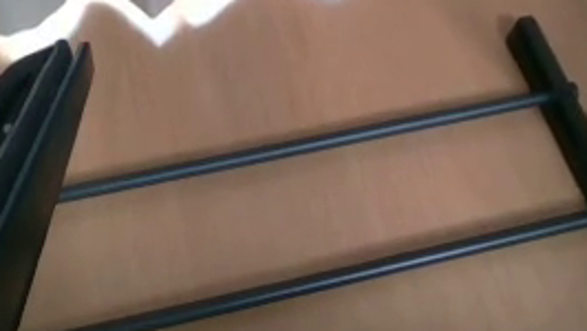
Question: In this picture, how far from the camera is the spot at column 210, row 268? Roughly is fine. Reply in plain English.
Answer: The spot at column 210, row 268 sits about 79cm away.

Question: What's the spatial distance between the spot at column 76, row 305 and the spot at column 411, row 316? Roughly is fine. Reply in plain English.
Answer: Straight line: 35cm.

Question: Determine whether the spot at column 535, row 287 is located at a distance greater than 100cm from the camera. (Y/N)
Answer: N

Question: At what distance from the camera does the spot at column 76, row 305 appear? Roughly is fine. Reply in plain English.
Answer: It's 77cm away.

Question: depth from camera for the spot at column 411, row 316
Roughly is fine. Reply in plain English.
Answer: Estimated at 77cm.

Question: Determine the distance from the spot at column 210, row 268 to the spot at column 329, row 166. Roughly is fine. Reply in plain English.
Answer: Around 18cm.

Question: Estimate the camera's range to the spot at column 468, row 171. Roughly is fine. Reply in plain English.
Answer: I'd estimate 86cm.

